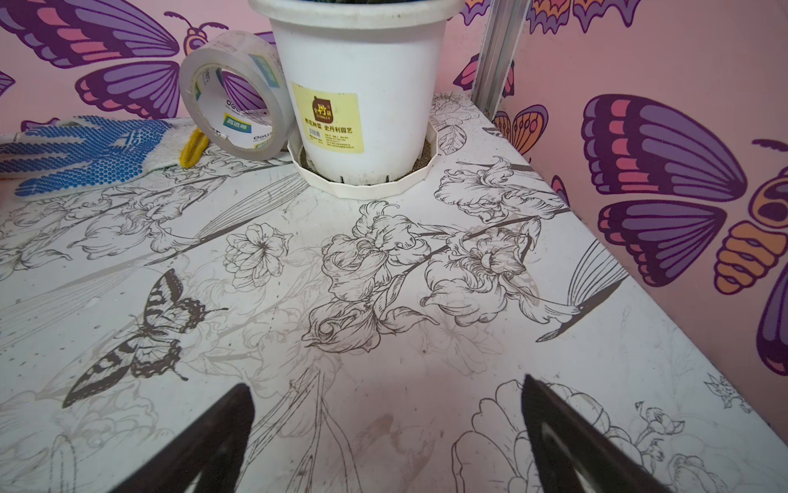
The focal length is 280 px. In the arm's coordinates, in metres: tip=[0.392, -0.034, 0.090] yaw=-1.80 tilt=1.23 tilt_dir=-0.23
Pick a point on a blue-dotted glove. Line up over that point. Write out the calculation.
Blue-dotted glove: pixel (83, 155)
Spot straight below the gripper: (388, 447)
Error right in the picture: about -0.335 m
Error up in the picture: about 0.242 m
Picture right, in the arm's axes = (cos(yaw), sin(yaw)) = (cos(-1.80), sin(-1.80)) = (-0.227, -0.974)
Picture up, in the arm's axes = (-sin(yaw), cos(yaw)) = (0.974, -0.227)
Move = error right * picture right + error up * picture up = -0.335 * (-0.227, -0.974) + 0.242 * (0.974, -0.227) = (0.312, 0.271) m
Goal = tip + move = (0.392, -0.034) + (0.312, 0.271) = (0.704, 0.237) m
Distance to move = sqrt(0.312^2 + 0.271^2) = 0.413 m
Lined up before the move (within 0.02 m)? 0.413 >= 0.02, so no
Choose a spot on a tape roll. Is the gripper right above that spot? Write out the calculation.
Tape roll: pixel (250, 130)
Spot straight below the gripper: (388, 447)
Error right in the picture: about -0.160 m
Error up in the picture: about 0.277 m
Picture right, in the arm's axes = (cos(yaw), sin(yaw)) = (cos(-1.80), sin(-1.80)) = (-0.227, -0.974)
Picture up, in the arm's axes = (-sin(yaw), cos(yaw)) = (0.974, -0.227)
Move = error right * picture right + error up * picture up = -0.160 * (-0.227, -0.974) + 0.277 * (0.974, -0.227) = (0.306, 0.093) m
Goal = tip + move = (0.392, -0.034) + (0.306, 0.093) = (0.698, 0.059) m
Distance to move = sqrt(0.306^2 + 0.093^2) = 0.320 m
Lined up (within 0.02 m)? 0.320 >= 0.02, so no
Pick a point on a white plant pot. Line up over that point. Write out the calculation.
White plant pot: pixel (357, 54)
Spot straight below the gripper: (388, 447)
Error right in the picture: about -0.022 m
Error up in the picture: about 0.186 m
Picture right, in the arm's axes = (cos(yaw), sin(yaw)) = (cos(-1.80), sin(-1.80)) = (-0.227, -0.974)
Picture up, in the arm's axes = (-sin(yaw), cos(yaw)) = (0.974, -0.227)
Move = error right * picture right + error up * picture up = -0.022 * (-0.227, -0.974) + 0.186 * (0.974, -0.227) = (0.186, -0.021) m
Goal = tip + move = (0.392, -0.034) + (0.186, -0.021) = (0.578, -0.055) m
Distance to move = sqrt(0.186^2 + (-0.021)^2) = 0.187 m
Lined up before the move (within 0.02 m)? 0.187 >= 0.02, so no
